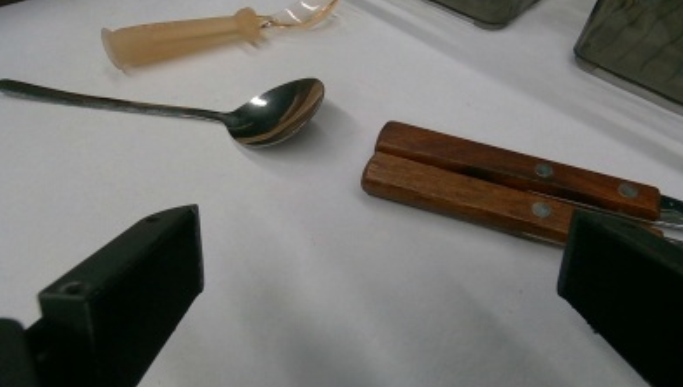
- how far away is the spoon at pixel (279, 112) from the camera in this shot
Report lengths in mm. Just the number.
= 152
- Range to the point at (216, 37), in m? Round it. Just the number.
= 0.20
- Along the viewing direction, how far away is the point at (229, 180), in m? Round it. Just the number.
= 0.15
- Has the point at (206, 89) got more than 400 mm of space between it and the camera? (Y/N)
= N.
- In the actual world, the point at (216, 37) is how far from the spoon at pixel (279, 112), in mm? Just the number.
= 82
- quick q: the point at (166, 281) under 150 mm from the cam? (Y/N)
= Y.
